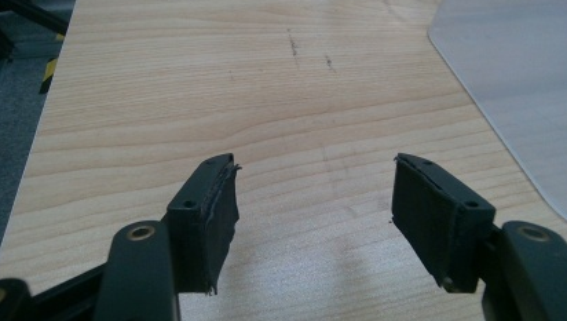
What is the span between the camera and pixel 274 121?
0.17 metres

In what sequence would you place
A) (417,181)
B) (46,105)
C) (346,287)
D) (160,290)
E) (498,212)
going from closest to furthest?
(160,290)
(417,181)
(346,287)
(498,212)
(46,105)

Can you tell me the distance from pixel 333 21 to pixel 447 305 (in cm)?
19.6

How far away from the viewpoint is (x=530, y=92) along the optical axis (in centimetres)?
18.5

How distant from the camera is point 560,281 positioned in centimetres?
5.2

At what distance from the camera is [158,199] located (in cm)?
14.2

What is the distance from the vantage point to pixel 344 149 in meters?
0.16

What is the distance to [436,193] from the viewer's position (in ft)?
0.25

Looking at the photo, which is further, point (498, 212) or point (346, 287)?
point (498, 212)

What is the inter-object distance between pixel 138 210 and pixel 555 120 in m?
0.24

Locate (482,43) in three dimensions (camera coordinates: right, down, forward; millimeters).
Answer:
(127, -75, 189)

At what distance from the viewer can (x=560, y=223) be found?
14.1 centimetres

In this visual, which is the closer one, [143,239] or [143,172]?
[143,239]

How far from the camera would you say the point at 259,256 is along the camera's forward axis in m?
0.13

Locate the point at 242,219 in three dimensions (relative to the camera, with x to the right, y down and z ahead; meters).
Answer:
(-0.019, 0.027, 0.138)

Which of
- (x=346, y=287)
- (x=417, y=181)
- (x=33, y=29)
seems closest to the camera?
(x=417, y=181)

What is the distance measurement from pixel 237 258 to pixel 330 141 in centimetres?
7.8

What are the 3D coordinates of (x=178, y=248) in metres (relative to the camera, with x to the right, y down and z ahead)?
(-0.025, 0.021, 0.070)

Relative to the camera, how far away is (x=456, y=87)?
0.623 feet

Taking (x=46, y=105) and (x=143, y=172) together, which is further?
(x=46, y=105)

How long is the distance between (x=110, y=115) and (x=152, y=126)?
2.6cm

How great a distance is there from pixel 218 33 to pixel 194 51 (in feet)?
0.08

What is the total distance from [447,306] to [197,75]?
0.18 meters
